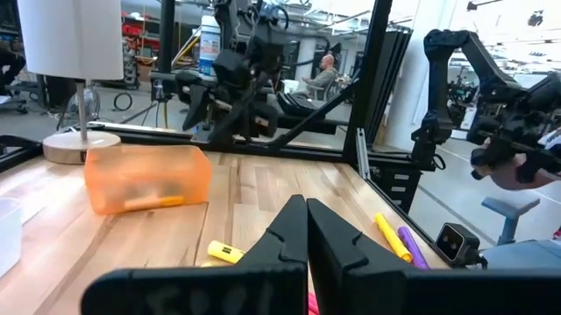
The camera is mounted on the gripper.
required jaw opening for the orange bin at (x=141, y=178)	0.096 m
